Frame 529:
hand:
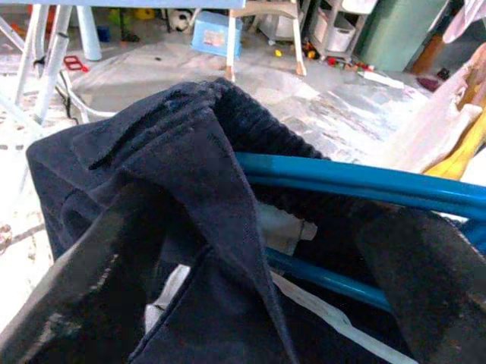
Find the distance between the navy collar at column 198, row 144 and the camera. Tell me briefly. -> Somewhere near 7.6 centimeters.
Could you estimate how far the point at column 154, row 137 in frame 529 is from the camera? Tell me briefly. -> Around 7.9 centimeters.
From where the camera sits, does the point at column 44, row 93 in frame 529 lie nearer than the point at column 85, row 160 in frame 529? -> no
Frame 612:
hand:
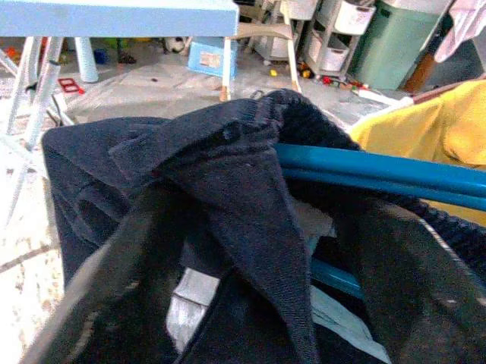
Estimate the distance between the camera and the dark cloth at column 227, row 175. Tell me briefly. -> 7.4 centimeters or so.
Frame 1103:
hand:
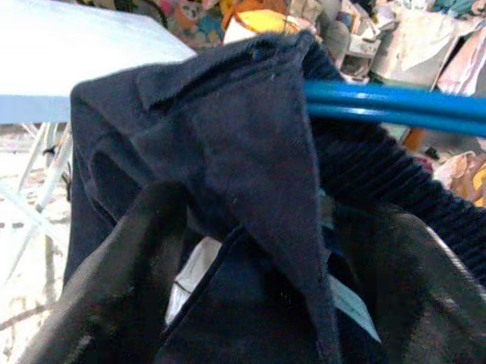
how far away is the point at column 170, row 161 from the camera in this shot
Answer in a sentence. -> It's about 9.9 centimeters away.
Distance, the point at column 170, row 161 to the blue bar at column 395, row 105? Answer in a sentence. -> I get 6.6 centimeters.
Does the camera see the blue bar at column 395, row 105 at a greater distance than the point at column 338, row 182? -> no
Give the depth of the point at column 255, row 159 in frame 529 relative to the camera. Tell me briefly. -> About 8.6 centimeters.
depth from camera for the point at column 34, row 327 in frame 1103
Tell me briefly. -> Maybe 82.2 centimeters.
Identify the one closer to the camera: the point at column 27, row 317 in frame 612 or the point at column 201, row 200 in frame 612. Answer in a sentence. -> The point at column 201, row 200 in frame 612 is closest.
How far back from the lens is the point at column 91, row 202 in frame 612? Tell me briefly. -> Looks like 11.7 centimeters.
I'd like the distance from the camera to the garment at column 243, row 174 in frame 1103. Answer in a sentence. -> I'd estimate 8.6 centimeters.
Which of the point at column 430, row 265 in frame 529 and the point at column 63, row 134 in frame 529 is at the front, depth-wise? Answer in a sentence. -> That would be the point at column 430, row 265 in frame 529.
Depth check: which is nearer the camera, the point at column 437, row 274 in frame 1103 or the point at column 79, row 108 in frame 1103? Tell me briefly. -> the point at column 437, row 274 in frame 1103
